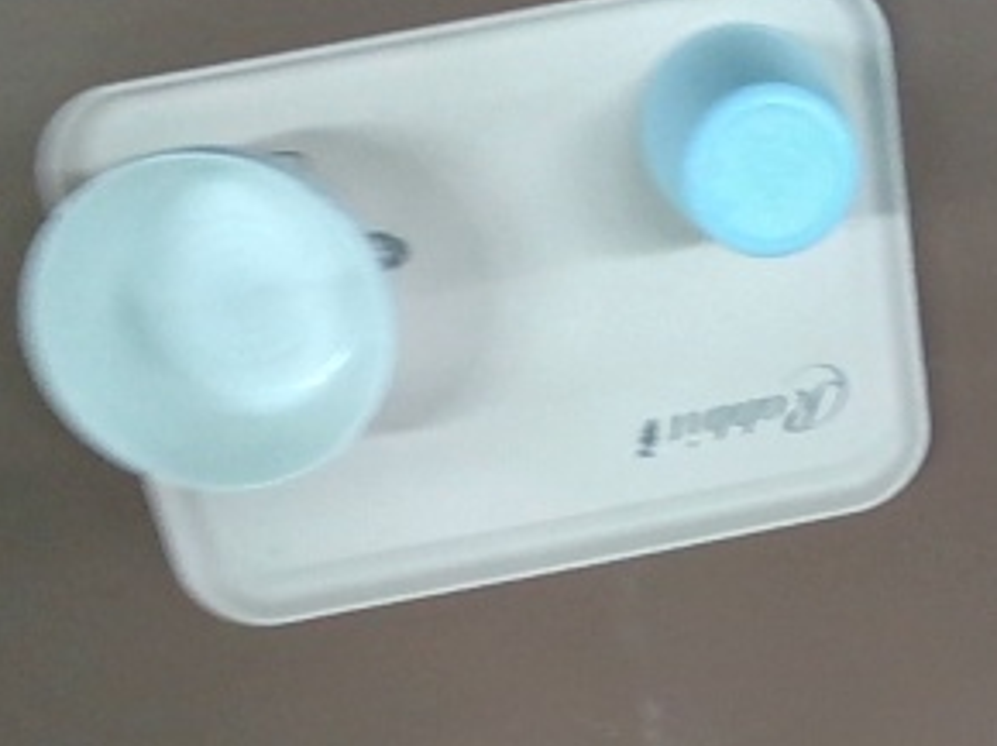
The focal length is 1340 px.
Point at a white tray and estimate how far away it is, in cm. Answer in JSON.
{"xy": [623, 386], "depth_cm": 53.1}
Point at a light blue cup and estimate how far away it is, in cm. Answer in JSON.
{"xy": [751, 156], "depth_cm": 41.7}
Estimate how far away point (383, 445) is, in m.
0.530
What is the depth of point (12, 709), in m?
0.559
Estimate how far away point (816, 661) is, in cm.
58.9
